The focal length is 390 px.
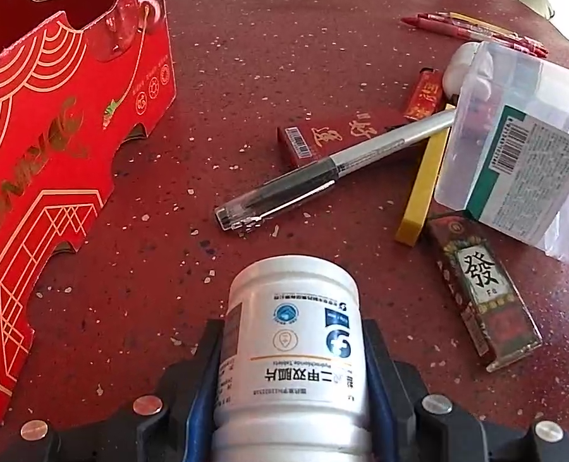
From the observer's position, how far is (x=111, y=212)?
165 mm

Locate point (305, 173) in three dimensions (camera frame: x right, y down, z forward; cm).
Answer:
(0.8, -2.4, 16.0)

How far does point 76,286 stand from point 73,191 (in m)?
0.038

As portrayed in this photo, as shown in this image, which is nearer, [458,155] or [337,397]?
[337,397]

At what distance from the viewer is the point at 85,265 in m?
0.146

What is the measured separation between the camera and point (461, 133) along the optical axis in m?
0.136

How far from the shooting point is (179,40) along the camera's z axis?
0.285 m

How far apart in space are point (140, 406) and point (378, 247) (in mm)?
110

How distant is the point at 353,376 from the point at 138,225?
0.375ft

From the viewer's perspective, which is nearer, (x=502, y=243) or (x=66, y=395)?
(x=66, y=395)

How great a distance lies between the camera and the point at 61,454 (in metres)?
0.063

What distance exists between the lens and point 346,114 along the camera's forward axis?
0.213 meters

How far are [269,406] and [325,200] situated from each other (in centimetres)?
10.8

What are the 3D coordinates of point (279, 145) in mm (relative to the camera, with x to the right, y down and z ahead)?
(-2, -43, 195)

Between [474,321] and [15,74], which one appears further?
[474,321]

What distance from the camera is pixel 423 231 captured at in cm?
15.3

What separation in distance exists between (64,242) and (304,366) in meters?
0.113

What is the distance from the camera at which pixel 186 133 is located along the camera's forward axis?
202 millimetres

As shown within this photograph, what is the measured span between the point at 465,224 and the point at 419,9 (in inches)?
12.96

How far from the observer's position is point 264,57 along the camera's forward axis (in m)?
0.262

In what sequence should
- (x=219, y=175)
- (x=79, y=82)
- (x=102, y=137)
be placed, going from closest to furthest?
(x=79, y=82) < (x=102, y=137) < (x=219, y=175)

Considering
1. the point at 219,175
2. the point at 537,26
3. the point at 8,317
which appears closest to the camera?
the point at 8,317

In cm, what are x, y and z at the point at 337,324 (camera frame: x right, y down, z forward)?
(1.3, 2.3, 9.3)
